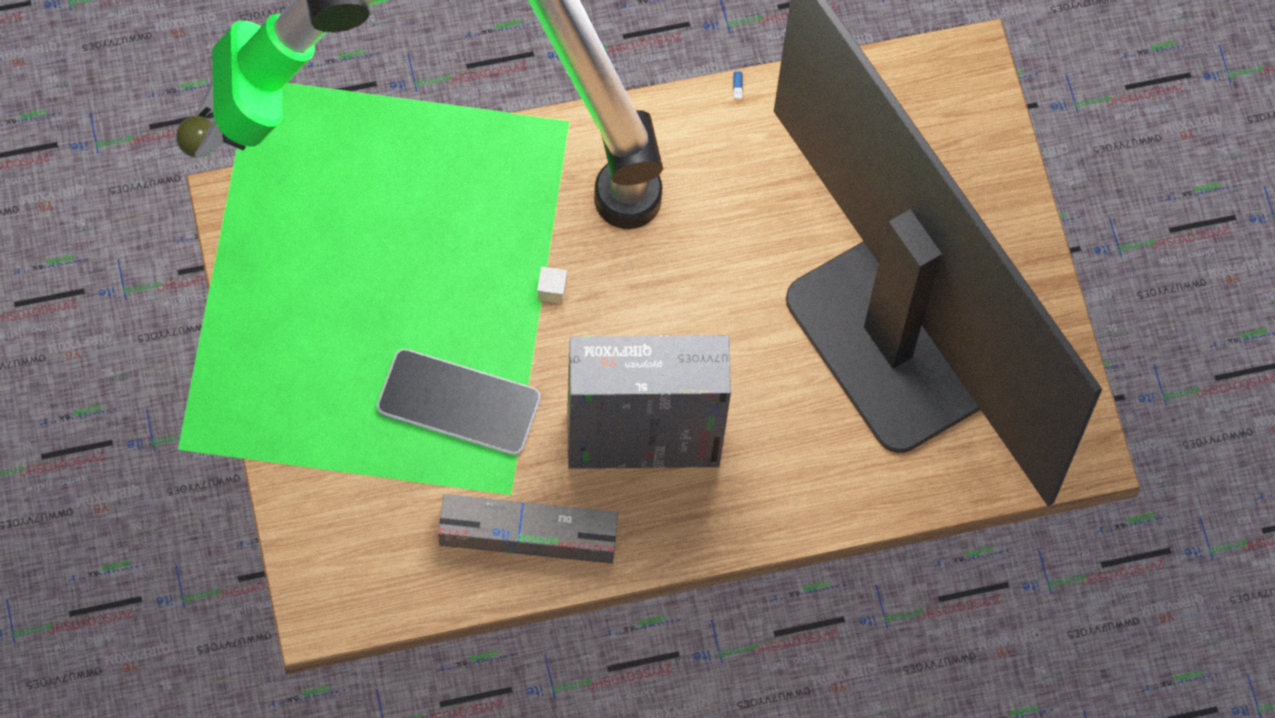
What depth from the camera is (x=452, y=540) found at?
11.635ft

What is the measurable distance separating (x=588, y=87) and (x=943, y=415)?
53.3cm

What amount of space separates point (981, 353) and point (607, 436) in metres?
0.381

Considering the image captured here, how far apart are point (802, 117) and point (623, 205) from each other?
224 mm

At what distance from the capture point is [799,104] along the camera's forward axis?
356.4cm

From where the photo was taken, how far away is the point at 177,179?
15.389 ft

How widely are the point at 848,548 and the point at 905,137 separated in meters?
0.478

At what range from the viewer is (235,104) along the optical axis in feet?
10.689

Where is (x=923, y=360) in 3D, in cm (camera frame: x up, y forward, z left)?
(-0.1, 364.7, -29.5)

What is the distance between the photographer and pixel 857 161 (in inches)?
137.40

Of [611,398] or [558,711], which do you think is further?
[558,711]

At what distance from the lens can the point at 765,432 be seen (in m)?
3.623

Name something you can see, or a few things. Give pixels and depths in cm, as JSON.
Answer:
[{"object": "block", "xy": [552, 285], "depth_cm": 364.6}, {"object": "phone", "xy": [459, 402], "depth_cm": 361.5}]

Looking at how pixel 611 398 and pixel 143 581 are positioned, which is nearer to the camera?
pixel 611 398

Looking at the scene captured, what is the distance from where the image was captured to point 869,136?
3.418m

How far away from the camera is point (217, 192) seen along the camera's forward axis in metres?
3.703

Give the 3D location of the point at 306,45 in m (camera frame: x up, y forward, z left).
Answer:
(0.290, 3.252, 0.305)

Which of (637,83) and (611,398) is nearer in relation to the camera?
(611,398)
